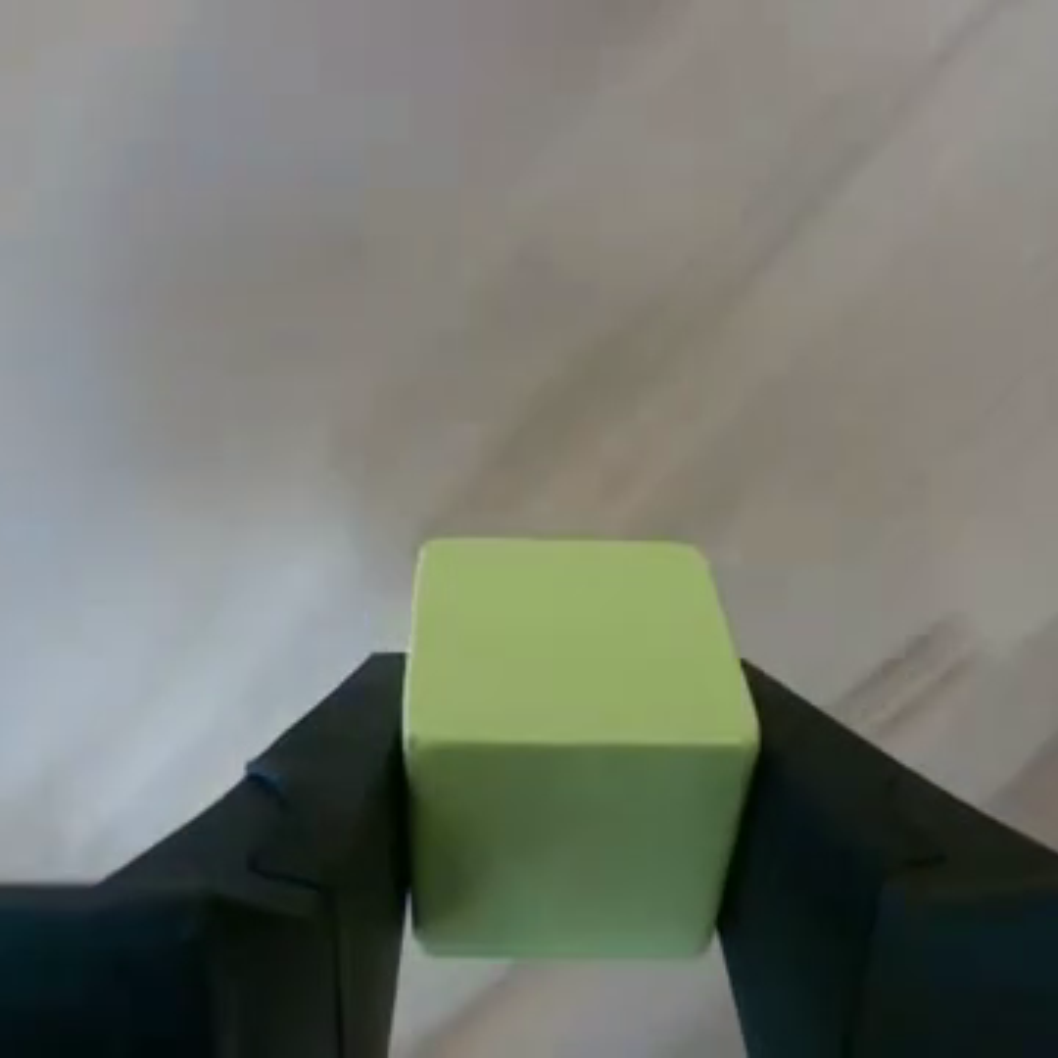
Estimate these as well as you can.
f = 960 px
(1) Could you tell me the width of the green cube, in mm?
Solution: 30 millimetres.
(2) Find the depth of the green cube. Measure in mm.
Solution: 79 millimetres.
